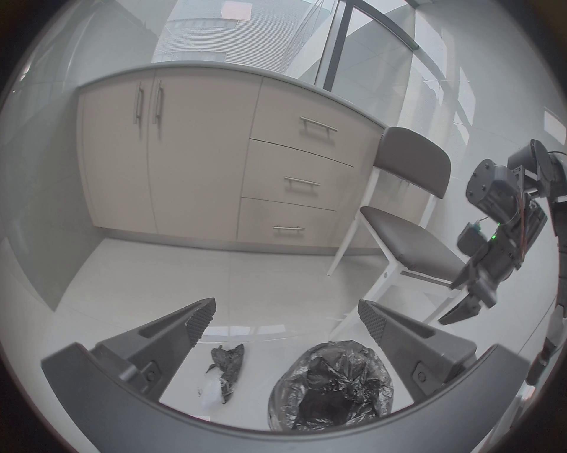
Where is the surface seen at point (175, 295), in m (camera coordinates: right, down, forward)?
(-0.417, 0.268, 0.486)

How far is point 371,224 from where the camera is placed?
0.455 m

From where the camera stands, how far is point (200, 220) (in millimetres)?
599

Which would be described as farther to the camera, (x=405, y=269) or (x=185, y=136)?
(x=185, y=136)

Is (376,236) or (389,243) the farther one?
(376,236)

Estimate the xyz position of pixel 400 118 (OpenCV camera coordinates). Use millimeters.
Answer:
(1094, -1013, 997)

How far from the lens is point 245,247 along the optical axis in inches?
31.51

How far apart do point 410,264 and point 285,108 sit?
0.580 m

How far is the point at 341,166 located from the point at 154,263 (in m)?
0.949

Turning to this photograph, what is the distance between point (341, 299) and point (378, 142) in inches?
29.92

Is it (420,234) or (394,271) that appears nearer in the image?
(394,271)

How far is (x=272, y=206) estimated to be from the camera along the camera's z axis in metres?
0.639

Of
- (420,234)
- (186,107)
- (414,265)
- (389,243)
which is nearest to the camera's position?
(414,265)

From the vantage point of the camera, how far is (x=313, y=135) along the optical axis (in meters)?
0.509

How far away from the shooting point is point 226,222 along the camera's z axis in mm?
634

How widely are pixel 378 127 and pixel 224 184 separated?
694 mm

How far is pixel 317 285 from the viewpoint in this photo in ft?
2.386

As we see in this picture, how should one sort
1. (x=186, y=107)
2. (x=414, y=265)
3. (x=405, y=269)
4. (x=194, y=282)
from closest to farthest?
(x=414, y=265) < (x=405, y=269) < (x=186, y=107) < (x=194, y=282)

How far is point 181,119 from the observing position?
0.384 m

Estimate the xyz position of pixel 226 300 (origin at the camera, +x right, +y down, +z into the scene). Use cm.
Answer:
(-22.0, 29.1, 54.4)

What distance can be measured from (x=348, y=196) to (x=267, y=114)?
1.645 feet

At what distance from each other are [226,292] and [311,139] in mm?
687

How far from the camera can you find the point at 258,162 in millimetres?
528
